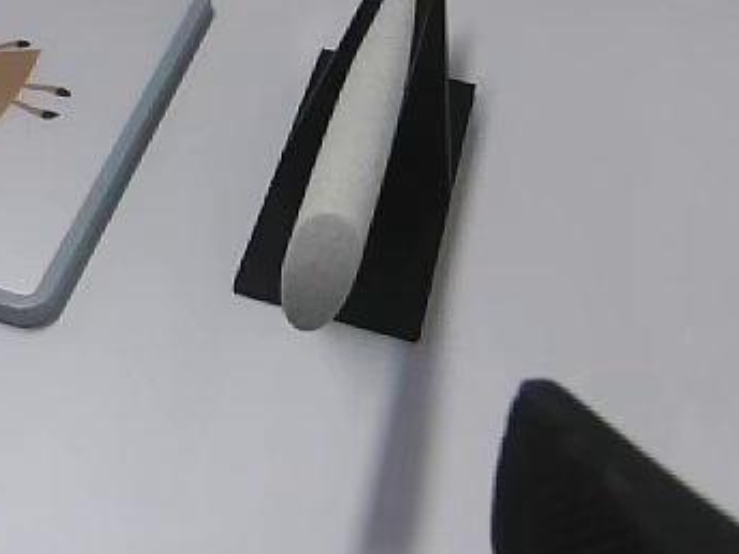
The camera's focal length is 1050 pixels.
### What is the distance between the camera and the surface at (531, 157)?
492 millimetres

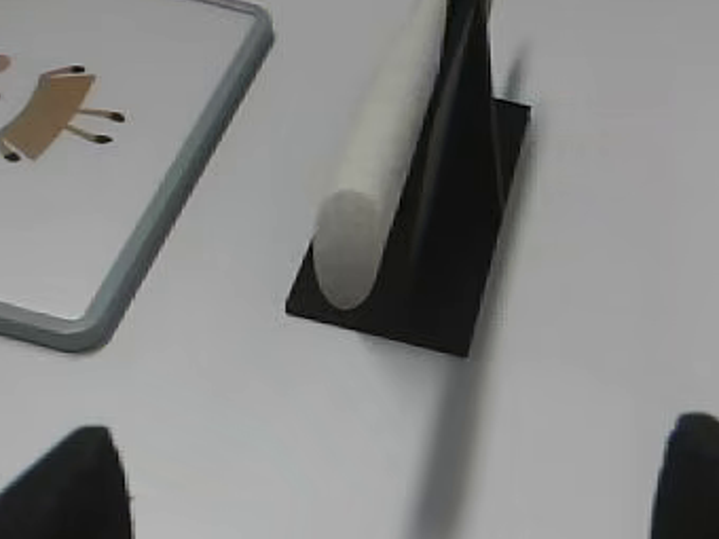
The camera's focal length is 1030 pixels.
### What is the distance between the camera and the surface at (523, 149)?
492 millimetres

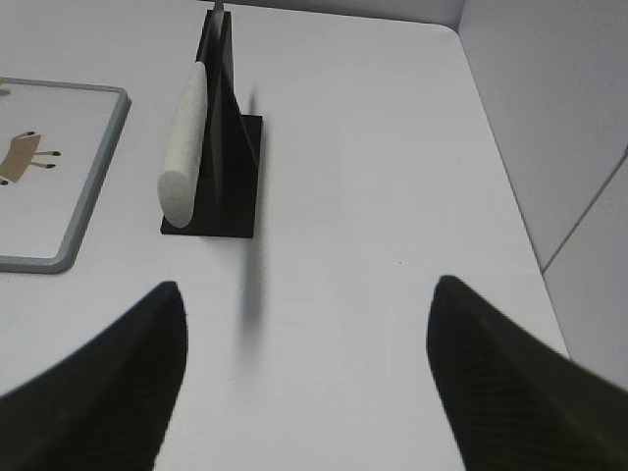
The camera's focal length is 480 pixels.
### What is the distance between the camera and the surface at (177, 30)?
579 millimetres

